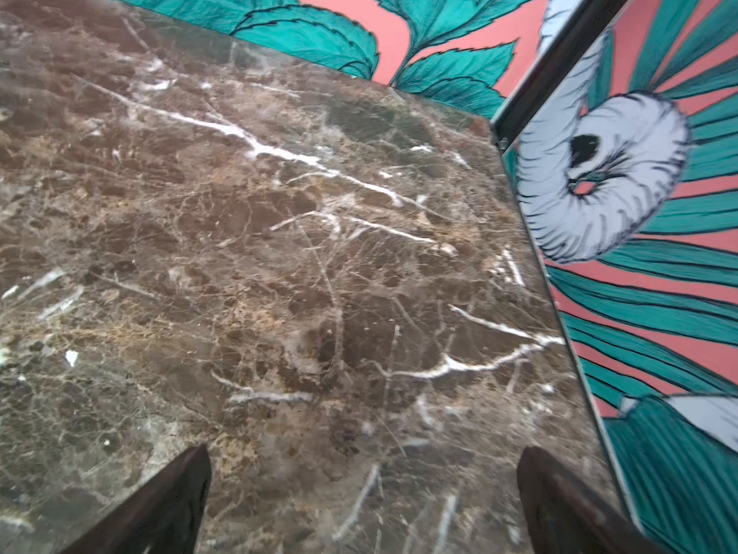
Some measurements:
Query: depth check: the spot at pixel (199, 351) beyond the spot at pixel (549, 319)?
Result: No
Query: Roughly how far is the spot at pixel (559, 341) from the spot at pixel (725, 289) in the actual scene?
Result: Close to 11.9 centimetres.
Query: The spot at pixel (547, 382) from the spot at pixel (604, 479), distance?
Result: About 7.1 centimetres.
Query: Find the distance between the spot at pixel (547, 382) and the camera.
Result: I'd say 25.7 centimetres.
